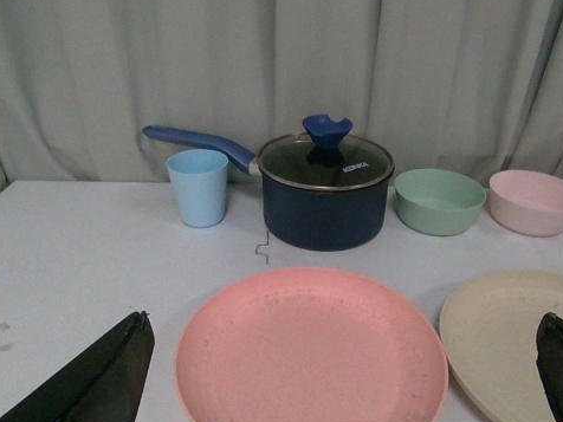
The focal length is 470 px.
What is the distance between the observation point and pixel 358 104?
0.63 m

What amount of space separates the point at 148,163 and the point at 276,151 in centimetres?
21.3

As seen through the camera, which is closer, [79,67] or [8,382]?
[8,382]

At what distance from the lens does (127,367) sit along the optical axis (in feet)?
0.29

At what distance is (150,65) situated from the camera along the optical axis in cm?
61.0

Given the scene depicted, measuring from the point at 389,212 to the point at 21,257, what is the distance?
0.48 metres

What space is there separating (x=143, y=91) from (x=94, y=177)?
0.568 feet

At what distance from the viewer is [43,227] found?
626mm

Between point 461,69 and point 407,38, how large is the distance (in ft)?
0.29

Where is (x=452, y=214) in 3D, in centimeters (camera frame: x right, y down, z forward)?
(21.3, 0.4, 58.4)

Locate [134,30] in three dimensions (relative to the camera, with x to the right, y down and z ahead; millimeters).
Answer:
(-181, -222, 584)

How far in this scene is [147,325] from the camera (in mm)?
100

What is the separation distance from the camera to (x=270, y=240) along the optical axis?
60.0 centimetres

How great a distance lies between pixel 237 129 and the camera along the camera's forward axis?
65.3 centimetres

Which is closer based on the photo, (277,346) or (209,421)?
(209,421)

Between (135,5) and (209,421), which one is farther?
(135,5)

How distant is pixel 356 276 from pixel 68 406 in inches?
16.97

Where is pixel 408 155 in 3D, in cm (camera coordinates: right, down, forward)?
(18.1, -7.9, 66.8)

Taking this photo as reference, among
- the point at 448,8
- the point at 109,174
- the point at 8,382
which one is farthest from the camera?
the point at 109,174

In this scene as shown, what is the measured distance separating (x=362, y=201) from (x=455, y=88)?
21.4 centimetres

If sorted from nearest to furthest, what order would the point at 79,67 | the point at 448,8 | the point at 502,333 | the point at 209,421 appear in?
the point at 209,421 < the point at 502,333 < the point at 448,8 < the point at 79,67

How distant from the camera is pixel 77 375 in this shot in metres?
0.08

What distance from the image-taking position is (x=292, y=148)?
1.988 ft
